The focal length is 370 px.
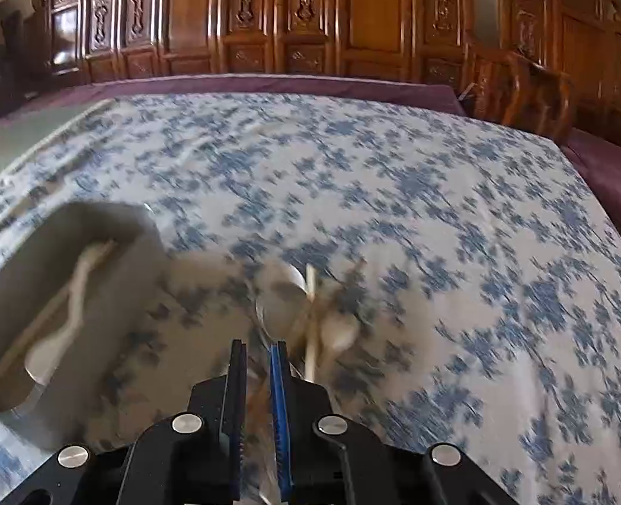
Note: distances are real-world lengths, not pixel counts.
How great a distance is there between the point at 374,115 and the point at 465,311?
1.376 feet

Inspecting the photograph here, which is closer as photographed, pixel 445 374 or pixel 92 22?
pixel 445 374

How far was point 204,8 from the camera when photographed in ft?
3.715

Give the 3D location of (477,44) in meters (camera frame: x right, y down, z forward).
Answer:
(0.540, -0.632, 0.911)

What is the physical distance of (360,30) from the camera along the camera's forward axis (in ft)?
3.599

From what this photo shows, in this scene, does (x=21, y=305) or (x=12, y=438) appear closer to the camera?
(x=12, y=438)

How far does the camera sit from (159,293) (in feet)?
0.930

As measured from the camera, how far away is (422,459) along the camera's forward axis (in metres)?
0.071

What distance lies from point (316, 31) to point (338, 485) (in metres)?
1.344

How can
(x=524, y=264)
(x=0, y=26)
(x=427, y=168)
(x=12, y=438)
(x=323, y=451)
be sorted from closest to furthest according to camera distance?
(x=323, y=451) → (x=12, y=438) → (x=524, y=264) → (x=427, y=168) → (x=0, y=26)

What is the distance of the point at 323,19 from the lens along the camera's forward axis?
1.100 meters

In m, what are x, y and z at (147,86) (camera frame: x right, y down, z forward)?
(-0.585, -0.626, 1.160)

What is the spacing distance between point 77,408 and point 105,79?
1.634 meters

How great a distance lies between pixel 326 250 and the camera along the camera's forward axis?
330 mm

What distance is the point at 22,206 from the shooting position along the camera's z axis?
379mm

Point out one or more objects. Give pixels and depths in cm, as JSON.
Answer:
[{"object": "cloth", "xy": [437, 196], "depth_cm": 40.8}, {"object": "tray", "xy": [117, 303], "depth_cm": 22.9}]

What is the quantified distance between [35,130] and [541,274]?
936 millimetres

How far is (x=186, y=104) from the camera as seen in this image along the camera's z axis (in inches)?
25.21
